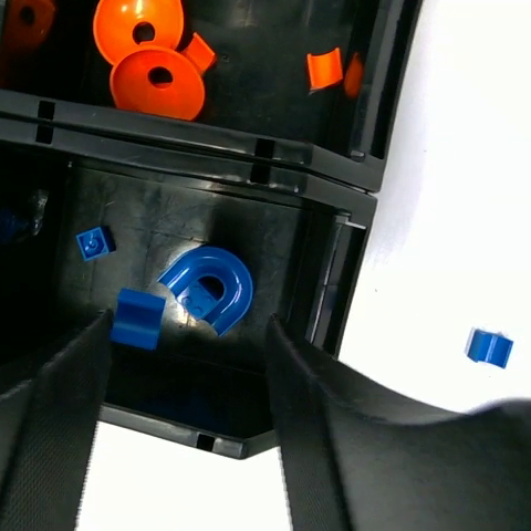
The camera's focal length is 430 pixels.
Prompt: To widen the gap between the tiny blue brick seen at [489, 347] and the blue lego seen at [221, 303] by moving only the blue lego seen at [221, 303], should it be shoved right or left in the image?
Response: Left

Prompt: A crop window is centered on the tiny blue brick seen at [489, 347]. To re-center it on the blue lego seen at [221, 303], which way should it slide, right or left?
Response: Left

